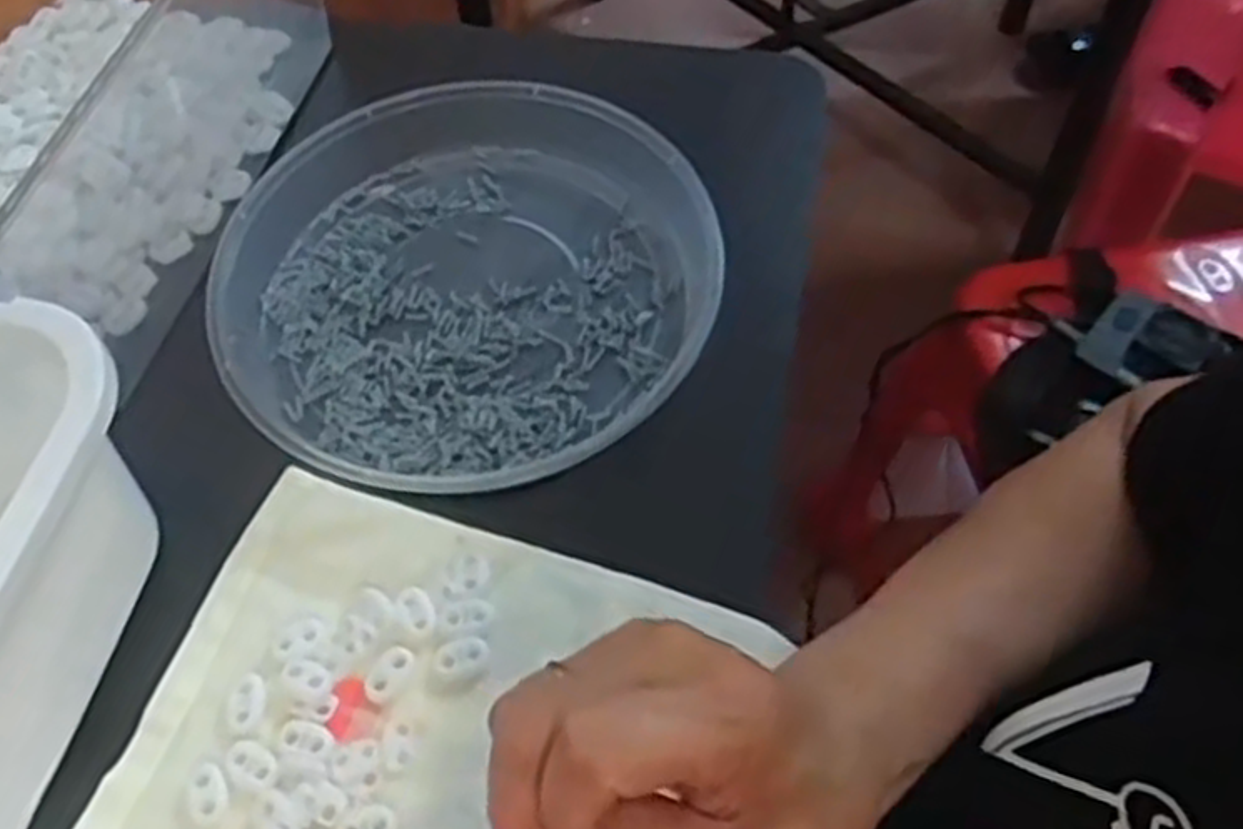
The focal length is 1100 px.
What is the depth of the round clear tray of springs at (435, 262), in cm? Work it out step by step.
Edges: (205, 288), (723, 288)
True span ≈ 24.9 cm
Apparent span = 723 − 205 = 518 px
Depth = focal length × true span ÷ apparent span = 1100 × 24.9 ÷ 518 = 52.9 cm
